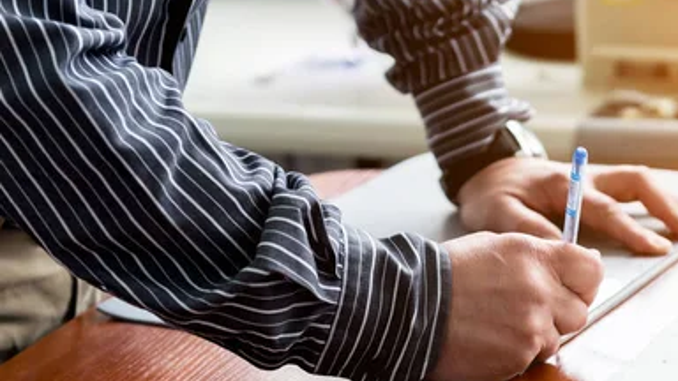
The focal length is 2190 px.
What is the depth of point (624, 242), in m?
1.701
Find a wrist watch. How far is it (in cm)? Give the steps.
Pixel: (491, 154)
Edge pixels: (442, 186), (532, 133)
Size in the image = √((532 - 442)² + (186 - 133)²) = 104 px
True size ≈ 8.8 cm
Distance = focal length × true size / size in the image = 2190 × 8.8 / 104 = 185.3 cm
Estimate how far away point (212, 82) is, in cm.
259.1
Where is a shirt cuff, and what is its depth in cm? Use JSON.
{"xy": [389, 313], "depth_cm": 145.1}
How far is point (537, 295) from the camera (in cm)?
149.1
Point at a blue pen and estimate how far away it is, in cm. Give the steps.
Pixel: (574, 196)
Edge pixels: (569, 242), (580, 147)
Size in the image = √((580 - 569)² + (242 - 147)²) = 96 px
True size ≈ 6.9 cm
Distance = focal length × true size / size in the image = 2190 × 6.9 / 96 = 157.4 cm
